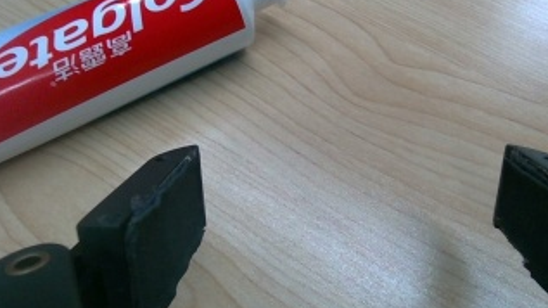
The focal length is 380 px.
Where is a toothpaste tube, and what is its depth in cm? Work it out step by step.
Location: (42, 77)
Opposite edges: (85, 1), (130, 100)
Size in the image = sqrt((130 - 85)^2 + (100 - 1)^2) = 109 px
Actual size: about 3.5 cm
Distance from the camera = focal length * actual size / size in the image = 380 * 3.5 / 109 = 12.2 cm
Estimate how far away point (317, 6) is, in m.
0.18
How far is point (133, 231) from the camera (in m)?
0.06
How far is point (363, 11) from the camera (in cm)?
17.9
